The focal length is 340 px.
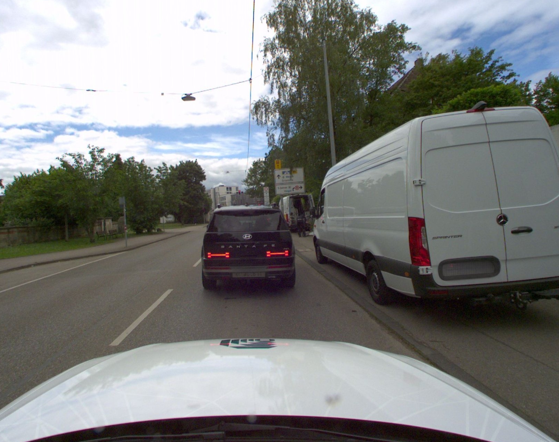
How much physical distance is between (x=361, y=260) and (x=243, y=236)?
82.9 inches

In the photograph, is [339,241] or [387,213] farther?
[339,241]

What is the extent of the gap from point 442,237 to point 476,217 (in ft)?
1.47

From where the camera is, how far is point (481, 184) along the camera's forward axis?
4230mm

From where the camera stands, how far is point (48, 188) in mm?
22619

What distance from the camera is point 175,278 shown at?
7.87 meters

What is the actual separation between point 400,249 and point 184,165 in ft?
191

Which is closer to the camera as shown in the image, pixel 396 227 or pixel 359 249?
pixel 396 227

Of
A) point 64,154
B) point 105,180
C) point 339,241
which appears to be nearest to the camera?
point 339,241

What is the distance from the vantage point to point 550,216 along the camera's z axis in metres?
4.34

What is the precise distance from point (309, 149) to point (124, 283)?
1486cm

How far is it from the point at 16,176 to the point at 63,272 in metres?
24.6

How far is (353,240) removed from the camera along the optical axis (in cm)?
641

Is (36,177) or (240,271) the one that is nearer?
(240,271)

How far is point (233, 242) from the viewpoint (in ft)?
20.1

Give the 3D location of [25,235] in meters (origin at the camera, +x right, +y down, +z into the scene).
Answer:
(-18.43, 1.05, 22.46)

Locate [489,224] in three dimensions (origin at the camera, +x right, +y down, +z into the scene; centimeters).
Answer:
(241, 4, 421)

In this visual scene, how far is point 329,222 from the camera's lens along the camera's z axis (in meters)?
8.02

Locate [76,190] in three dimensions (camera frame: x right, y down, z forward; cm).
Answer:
(-1371, -199, 2120)

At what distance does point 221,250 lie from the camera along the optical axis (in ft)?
20.0

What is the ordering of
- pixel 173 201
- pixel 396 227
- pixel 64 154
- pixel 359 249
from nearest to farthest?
pixel 396 227, pixel 359 249, pixel 64 154, pixel 173 201

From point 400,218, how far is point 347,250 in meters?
2.48

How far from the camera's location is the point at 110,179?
72.3 feet
